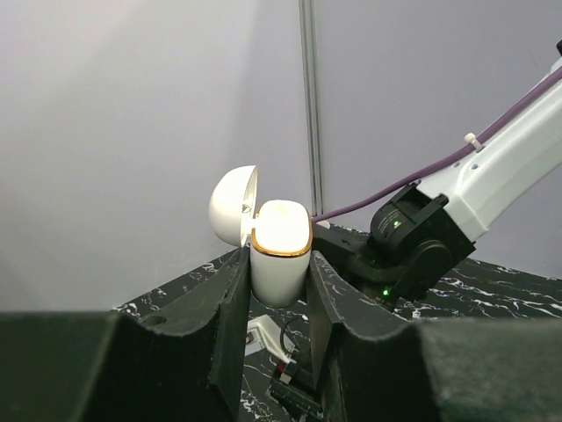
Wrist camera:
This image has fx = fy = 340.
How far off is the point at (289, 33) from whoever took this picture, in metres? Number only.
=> 0.909
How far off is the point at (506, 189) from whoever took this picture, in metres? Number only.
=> 0.282
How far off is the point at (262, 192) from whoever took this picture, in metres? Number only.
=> 0.966
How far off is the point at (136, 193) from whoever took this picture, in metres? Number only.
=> 0.704
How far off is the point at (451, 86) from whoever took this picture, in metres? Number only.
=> 0.741
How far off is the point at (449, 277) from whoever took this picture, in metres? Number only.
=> 0.709
